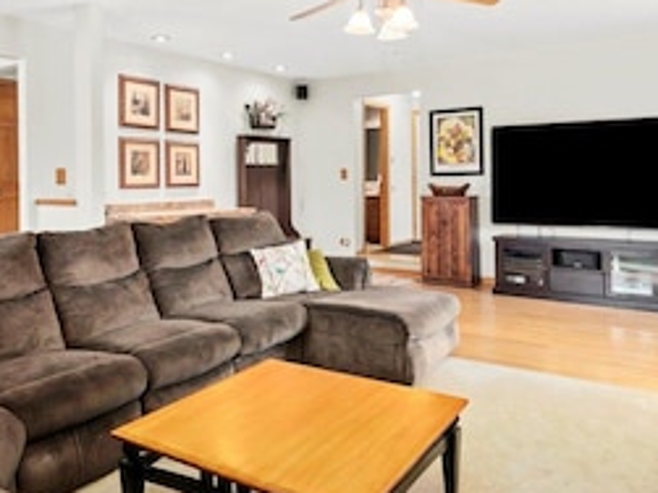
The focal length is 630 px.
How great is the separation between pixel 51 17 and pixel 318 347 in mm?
3230

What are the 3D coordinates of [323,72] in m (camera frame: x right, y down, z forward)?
(-0.09, -2.08, 7.18)

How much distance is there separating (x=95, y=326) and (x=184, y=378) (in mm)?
513

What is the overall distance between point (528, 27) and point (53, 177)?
413cm

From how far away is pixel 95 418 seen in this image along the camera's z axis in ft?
8.11

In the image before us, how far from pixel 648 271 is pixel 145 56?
15.9ft

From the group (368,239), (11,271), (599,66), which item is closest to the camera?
(11,271)

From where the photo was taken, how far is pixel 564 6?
460 cm

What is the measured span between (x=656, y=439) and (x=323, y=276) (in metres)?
2.00

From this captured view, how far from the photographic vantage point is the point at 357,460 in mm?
1931

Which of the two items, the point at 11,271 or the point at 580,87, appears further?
the point at 580,87

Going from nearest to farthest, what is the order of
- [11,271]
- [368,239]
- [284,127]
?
[11,271] → [284,127] → [368,239]

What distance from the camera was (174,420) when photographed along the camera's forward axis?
2144 mm

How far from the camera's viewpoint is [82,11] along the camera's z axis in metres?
4.27

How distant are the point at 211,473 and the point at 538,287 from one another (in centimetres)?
479

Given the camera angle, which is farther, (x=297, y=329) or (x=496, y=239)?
(x=496, y=239)

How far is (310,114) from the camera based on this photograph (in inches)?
305

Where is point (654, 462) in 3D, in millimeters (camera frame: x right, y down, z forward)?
(1307, 855, 2780)

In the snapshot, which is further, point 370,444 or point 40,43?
point 40,43

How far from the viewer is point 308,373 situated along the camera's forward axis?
268cm

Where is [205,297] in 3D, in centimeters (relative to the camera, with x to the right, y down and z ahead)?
(-74, 27, 366)

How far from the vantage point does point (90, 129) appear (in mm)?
4422

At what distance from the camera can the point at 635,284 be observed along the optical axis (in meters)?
5.66
